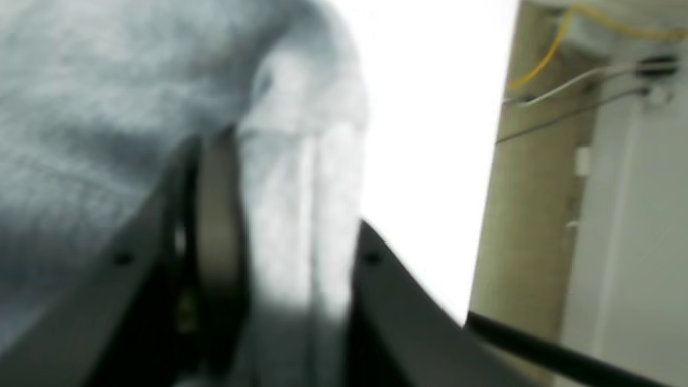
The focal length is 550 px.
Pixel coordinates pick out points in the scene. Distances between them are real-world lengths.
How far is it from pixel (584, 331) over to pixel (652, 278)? 0.238 m
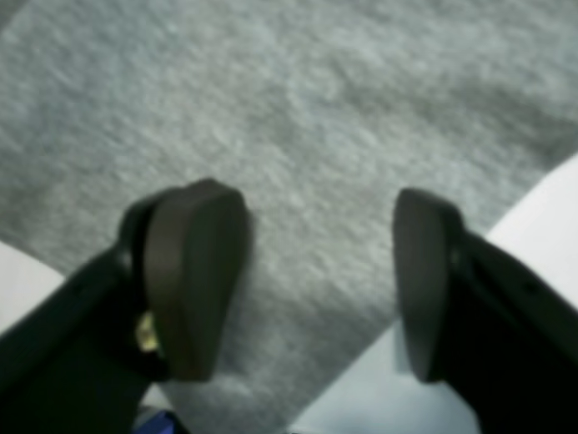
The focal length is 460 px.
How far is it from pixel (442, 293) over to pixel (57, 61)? 0.117 m
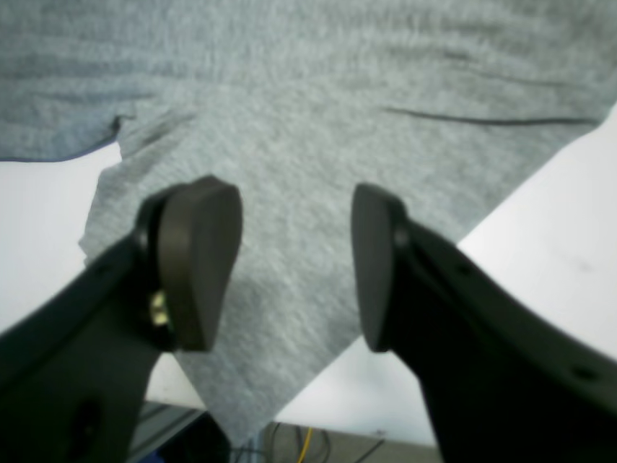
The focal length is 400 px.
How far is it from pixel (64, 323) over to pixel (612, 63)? 0.233 m
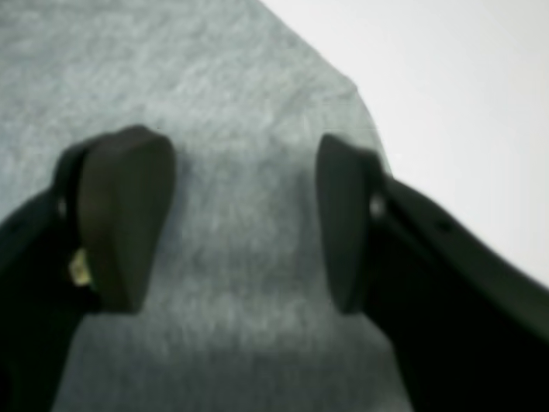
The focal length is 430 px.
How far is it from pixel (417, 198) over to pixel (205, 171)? 0.078 m
